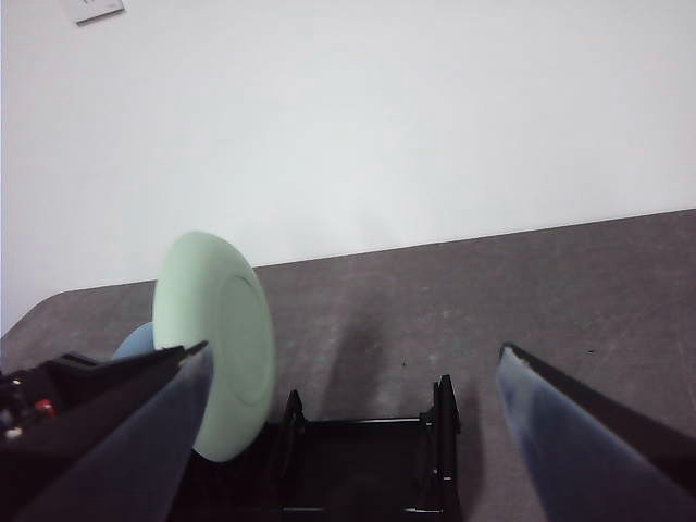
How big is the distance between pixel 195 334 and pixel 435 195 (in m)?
0.56

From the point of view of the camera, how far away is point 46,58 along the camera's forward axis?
77.3 centimetres

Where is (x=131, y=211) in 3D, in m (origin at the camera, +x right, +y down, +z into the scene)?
(-0.416, -0.088, 0.908)

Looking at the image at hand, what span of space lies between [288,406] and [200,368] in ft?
1.40

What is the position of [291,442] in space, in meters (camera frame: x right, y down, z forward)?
(-0.071, 0.201, 0.539)

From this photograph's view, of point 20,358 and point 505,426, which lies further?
point 20,358

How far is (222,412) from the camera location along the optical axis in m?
0.35

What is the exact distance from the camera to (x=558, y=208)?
80.4 centimetres

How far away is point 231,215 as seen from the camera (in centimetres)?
88.8

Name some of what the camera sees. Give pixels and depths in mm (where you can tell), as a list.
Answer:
- rack (370, 458): 529 mm
- green plate (219, 338)

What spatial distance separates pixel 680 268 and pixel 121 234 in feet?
3.04

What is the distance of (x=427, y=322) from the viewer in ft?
2.27

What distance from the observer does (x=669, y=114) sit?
2.324 feet

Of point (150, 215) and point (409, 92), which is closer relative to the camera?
point (409, 92)

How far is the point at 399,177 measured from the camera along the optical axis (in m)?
0.81

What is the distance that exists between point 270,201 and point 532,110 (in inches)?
17.69

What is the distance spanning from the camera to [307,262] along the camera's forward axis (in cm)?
90.6
